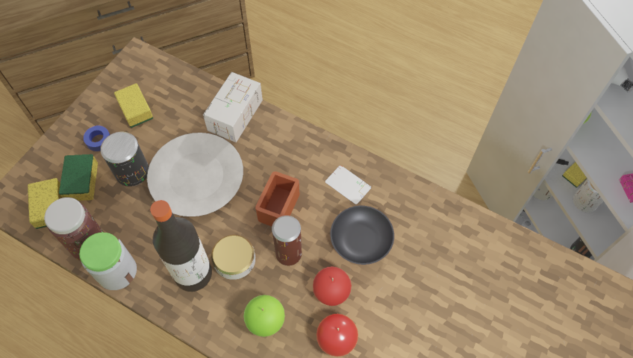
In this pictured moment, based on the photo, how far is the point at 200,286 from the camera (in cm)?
120.5

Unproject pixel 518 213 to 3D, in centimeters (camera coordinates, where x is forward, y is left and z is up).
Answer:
(209.6, -68.4, -11.8)

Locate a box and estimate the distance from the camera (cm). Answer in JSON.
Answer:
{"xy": [233, 107], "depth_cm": 134.7}

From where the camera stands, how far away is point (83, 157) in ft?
4.325

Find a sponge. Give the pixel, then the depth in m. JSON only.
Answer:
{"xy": [133, 105], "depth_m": 1.384}

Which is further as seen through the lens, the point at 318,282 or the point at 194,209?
the point at 194,209

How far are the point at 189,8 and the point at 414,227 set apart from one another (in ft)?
4.078

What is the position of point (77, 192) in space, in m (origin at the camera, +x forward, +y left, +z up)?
(1.279, 0.495, -0.029)

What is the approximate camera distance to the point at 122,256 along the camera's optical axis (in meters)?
1.148

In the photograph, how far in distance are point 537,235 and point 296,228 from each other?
1.682ft

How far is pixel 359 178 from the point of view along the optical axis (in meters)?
1.338

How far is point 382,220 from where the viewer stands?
1.272 metres

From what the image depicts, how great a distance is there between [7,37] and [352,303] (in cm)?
141.6

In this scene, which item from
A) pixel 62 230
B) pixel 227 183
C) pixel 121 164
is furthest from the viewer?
pixel 227 183

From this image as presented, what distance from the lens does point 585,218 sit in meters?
1.826

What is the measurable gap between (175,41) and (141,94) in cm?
87.1

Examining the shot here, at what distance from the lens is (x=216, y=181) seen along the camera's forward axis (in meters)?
1.330

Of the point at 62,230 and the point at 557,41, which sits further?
the point at 557,41

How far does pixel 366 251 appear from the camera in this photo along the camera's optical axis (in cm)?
125.5
